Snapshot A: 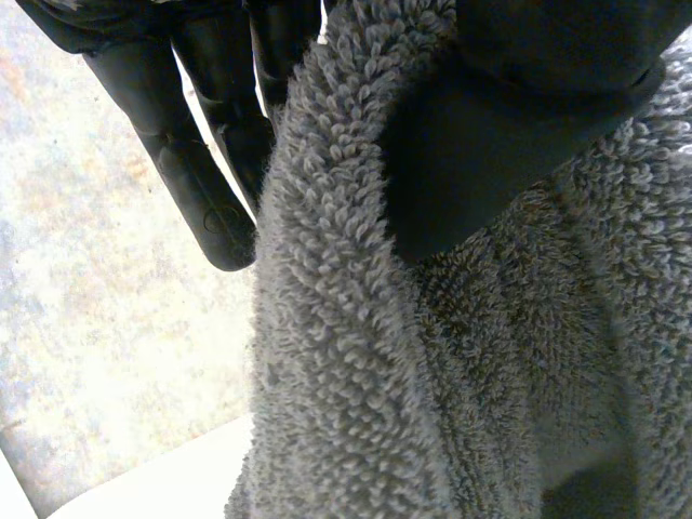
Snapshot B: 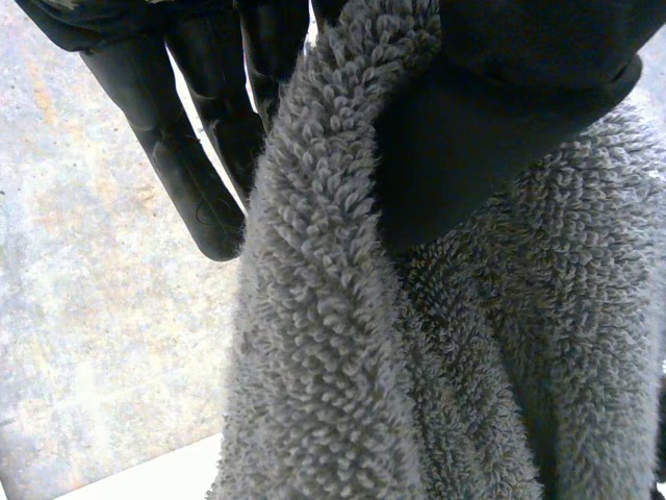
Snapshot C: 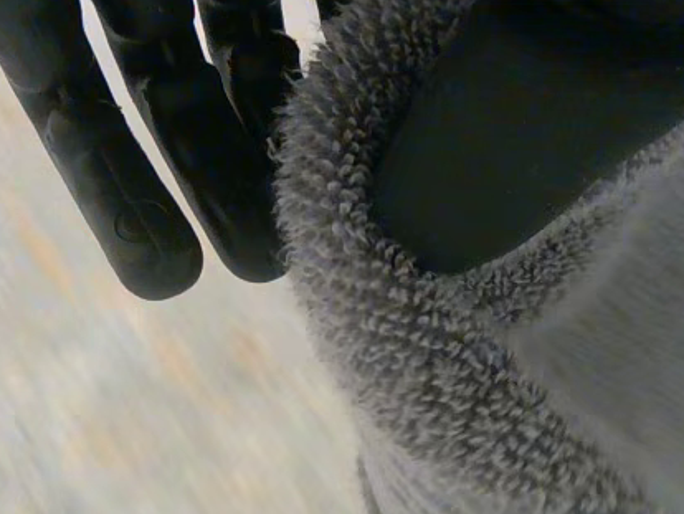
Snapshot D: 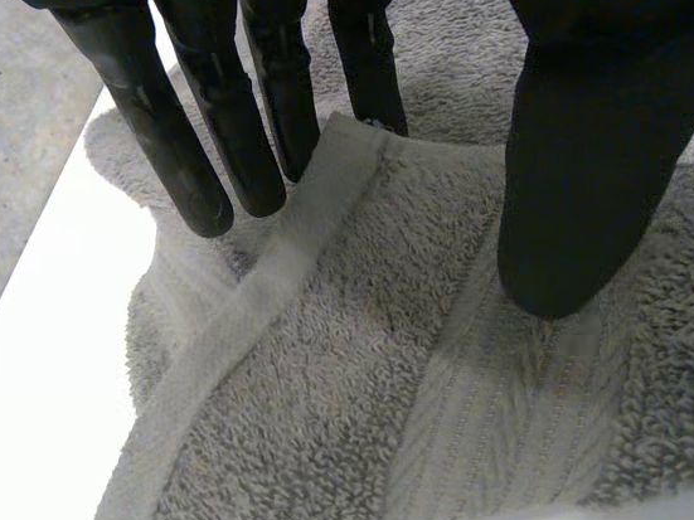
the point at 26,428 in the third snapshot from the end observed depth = 0.62 m.
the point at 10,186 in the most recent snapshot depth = 0.53 m.
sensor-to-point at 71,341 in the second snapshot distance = 0.64 m.
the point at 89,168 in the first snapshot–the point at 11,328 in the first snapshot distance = 0.25 m.
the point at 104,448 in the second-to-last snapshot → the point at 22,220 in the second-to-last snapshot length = 0.21 m.
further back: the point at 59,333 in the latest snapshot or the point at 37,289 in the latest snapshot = The point at 37,289 in the latest snapshot.
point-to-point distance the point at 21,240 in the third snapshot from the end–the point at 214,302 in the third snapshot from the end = 0.31 m.
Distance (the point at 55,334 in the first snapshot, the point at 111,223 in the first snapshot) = 0.18 m.
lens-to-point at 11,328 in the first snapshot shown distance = 0.60 m.
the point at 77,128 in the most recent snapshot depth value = 0.56 m.
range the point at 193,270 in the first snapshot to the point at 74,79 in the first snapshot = 0.32 m.
